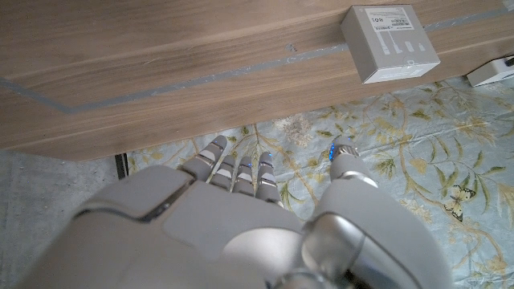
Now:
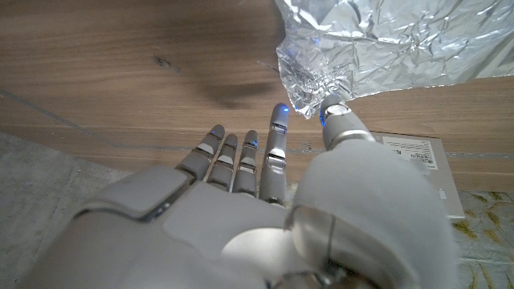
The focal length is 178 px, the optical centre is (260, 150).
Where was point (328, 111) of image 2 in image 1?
moved
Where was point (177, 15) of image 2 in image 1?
out of view
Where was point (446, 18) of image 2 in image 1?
out of view
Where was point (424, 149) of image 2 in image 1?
[400, 15]
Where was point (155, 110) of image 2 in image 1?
[114, 15]
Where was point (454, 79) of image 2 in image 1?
out of view
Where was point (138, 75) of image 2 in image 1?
out of view
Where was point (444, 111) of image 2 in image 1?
out of view
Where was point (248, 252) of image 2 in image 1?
moved
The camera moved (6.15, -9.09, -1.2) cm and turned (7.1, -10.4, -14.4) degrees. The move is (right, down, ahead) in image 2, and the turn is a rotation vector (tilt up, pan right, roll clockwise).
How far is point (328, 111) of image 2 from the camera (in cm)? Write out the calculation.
In image 1: it moved, so can't triangulate
Depth by eye ≈ 9.8 cm
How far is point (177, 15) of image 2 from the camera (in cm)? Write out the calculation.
In image 1: out of view, so can't triangulate
Depth by eye ≈ 13.1 cm
